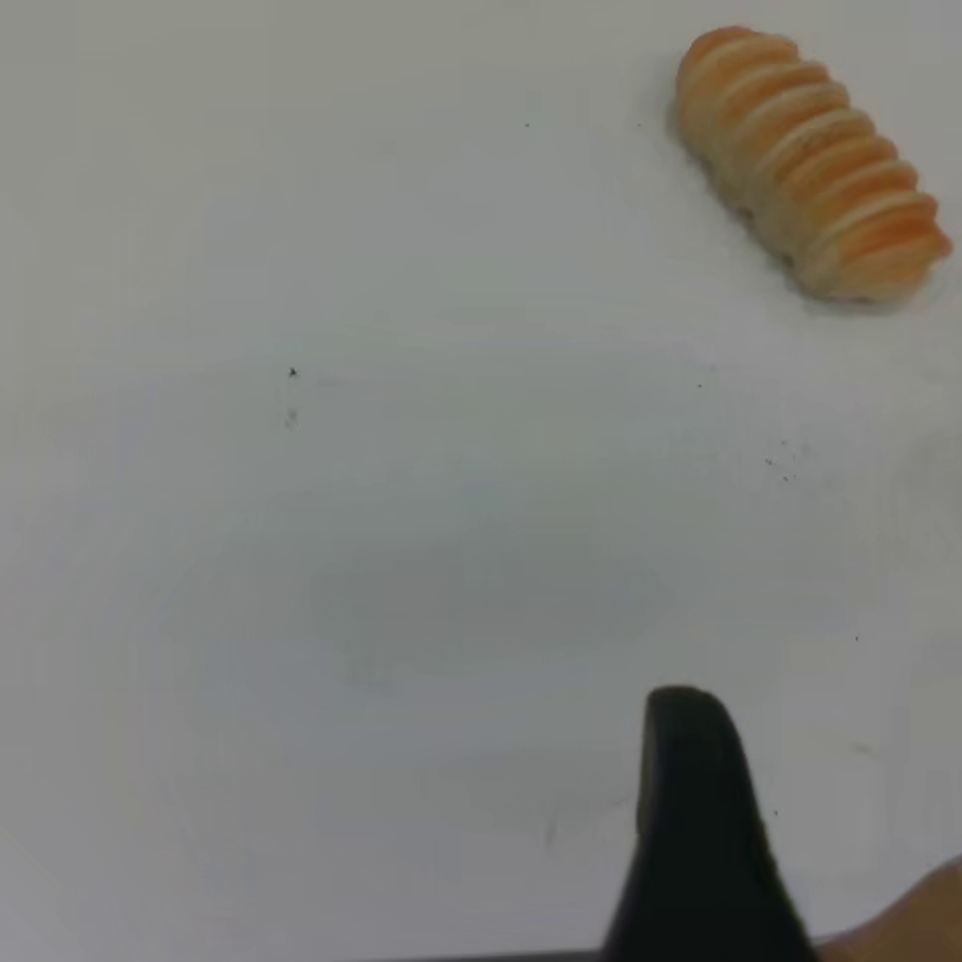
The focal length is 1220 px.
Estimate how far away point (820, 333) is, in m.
0.51
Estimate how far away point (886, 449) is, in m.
0.48
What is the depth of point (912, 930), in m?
0.41
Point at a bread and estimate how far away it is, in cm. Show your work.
Pixel: (796, 159)
Edges: (693, 43), (914, 289)
Span in pixels = sqrt((914 - 693)**2 + (289 - 43)**2) = 331 px
Physical span ~ 14.6 cm
Distance from the camera = focal length * physical span / span in pixels = 1220 * 14.6 / 331 = 53.8 cm
